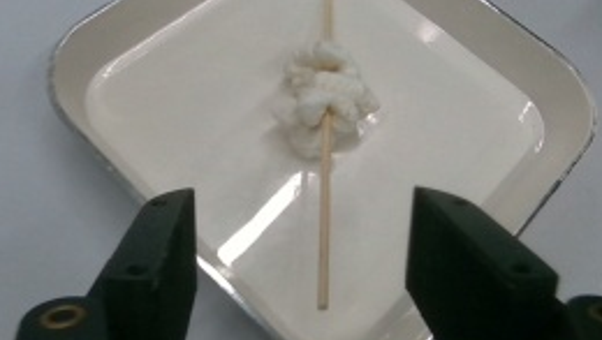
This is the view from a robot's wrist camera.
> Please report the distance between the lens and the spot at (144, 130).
That's 171 mm.
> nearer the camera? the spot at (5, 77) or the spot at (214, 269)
The spot at (214, 269) is closer to the camera.
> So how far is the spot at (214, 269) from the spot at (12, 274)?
roughly 62 mm
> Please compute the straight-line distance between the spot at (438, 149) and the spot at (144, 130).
roughly 106 mm
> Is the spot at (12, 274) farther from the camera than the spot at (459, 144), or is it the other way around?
Farther: the spot at (459, 144)
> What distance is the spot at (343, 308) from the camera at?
Close to 156 mm.
